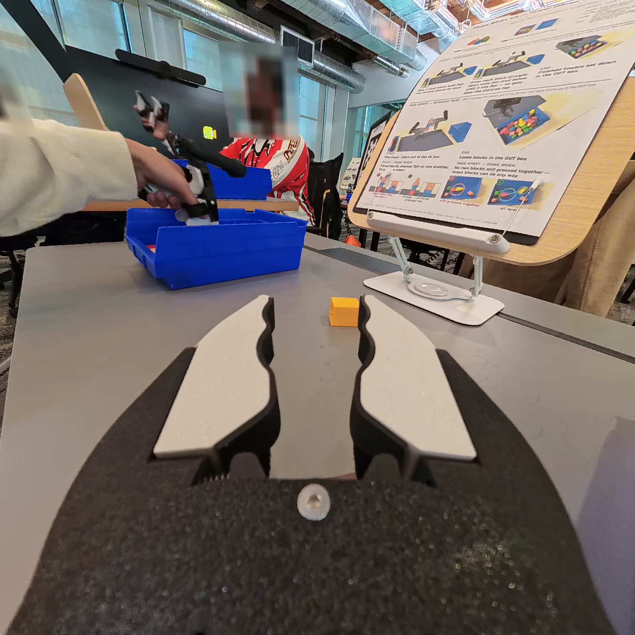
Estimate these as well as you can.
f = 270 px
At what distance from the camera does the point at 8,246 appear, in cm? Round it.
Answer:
It's 147 cm away.
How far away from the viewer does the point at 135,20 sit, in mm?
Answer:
Close to 3423 mm.
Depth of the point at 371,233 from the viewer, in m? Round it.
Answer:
Estimated at 4.38 m.
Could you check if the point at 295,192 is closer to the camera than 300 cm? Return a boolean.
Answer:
True
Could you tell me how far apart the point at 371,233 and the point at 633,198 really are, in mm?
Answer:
Somewhere around 3520 mm.
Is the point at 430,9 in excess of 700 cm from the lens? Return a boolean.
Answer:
False
